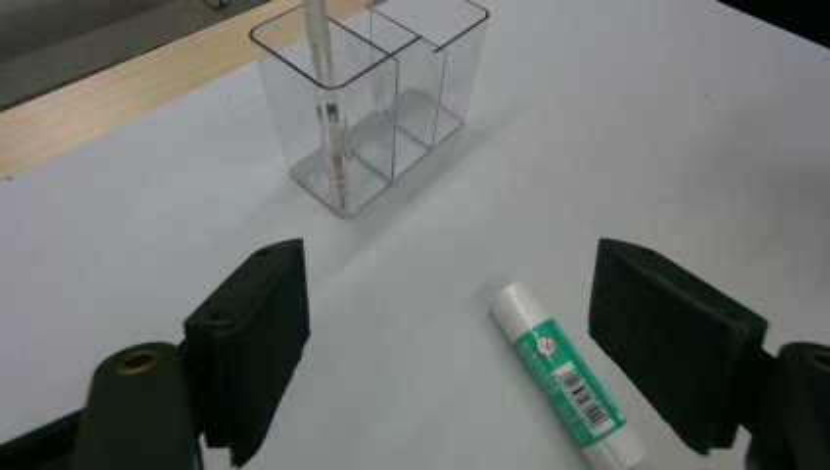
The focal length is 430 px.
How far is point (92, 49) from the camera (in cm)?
137.8
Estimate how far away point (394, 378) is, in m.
0.22
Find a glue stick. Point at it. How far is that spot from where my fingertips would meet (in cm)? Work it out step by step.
Where the fingertips would meet: pixel (453, 259), depth ≈ 11.2 cm
Glue stick: pixel (611, 445), depth ≈ 18.5 cm
Ahead = object depth − fingertip depth = 18.5 − 11.2 = 7.3 cm
Right of the fingertips ≈ 7.7 cm
Down from the fingertips ≈ 8.6 cm
Straight-line distance = √(ahead² + right² + down²) = √(7.3² + 7.7² + 8.6²) = 13.7 cm
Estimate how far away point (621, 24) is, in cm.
41.2
